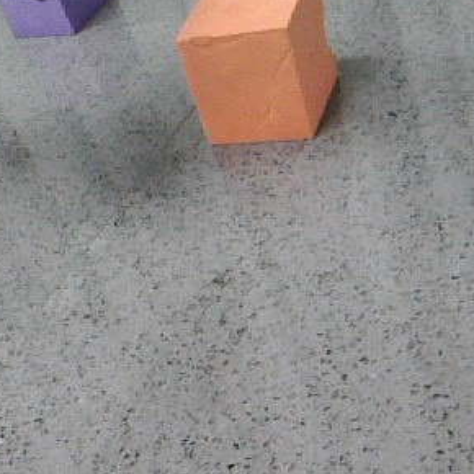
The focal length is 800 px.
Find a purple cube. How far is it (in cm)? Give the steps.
Position in the image: (77, 7)
Opposite edges: (3, 10), (102, 5)
Size in the image = sqrt((102 - 3)^2 + (10 - 5)^2) = 99 px
True size ≈ 7.3 cm
Depth = focal length * true size / size in the image = 800 * 7.3 / 99 = 59.0 cm
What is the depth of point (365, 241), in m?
0.36
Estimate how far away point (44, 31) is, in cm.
59.4
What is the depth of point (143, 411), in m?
0.33
